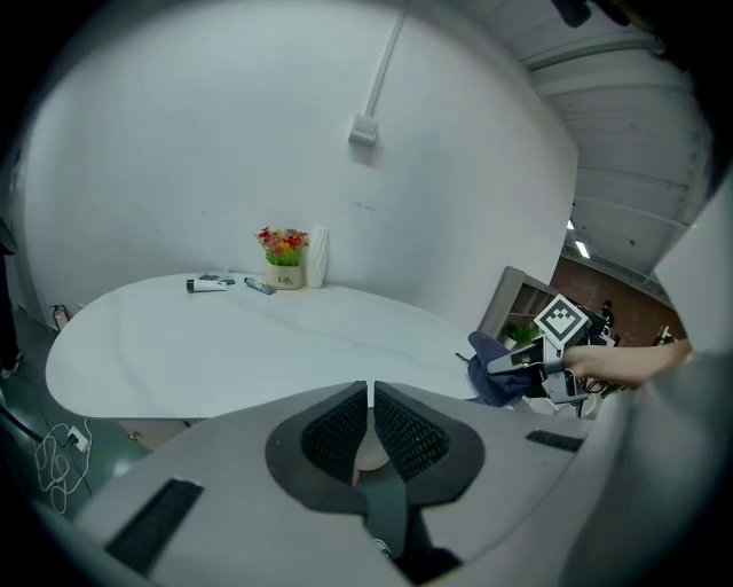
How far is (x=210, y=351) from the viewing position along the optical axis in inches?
9.61

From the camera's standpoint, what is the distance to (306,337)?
14.24 inches

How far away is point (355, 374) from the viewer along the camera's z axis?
0.301m

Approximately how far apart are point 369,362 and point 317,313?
20.8 cm

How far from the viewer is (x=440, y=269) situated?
2.621 feet

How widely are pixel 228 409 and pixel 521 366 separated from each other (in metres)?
0.449

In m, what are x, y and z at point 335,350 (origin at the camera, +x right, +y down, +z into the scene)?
(-0.070, 0.114, 0.349)

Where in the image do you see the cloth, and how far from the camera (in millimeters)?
(487, 381), 280 millimeters

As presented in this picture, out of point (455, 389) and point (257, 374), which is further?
point (455, 389)

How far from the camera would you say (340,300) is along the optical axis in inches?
22.42

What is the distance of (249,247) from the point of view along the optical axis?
0.550 metres

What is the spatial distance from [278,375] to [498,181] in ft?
3.869

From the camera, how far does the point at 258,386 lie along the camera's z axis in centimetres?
22.2

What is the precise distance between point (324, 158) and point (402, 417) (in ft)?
2.293

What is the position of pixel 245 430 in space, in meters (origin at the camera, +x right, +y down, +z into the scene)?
(-0.050, 0.055, 0.051)

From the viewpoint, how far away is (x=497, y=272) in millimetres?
922

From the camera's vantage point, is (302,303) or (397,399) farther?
(302,303)

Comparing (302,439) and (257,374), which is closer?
(302,439)
